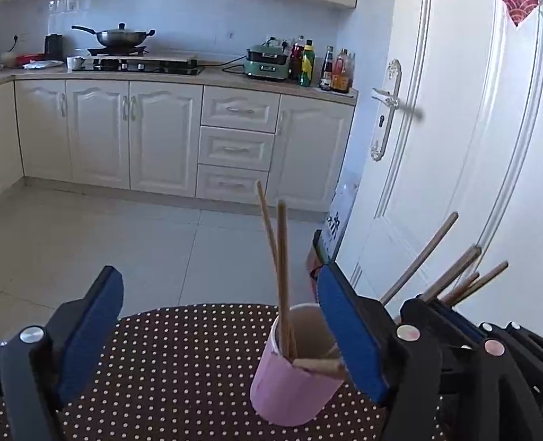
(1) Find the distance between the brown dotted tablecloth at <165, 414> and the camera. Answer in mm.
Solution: Maybe 265mm.
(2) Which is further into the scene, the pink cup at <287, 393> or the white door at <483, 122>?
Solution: the white door
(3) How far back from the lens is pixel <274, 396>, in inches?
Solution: Its depth is about 10.0in.
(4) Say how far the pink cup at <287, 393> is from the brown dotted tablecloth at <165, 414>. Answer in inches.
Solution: approx 4.8in
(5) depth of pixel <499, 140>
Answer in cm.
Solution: About 40.1cm from the camera.
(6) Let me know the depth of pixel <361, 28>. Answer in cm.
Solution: 147.9cm from the camera.
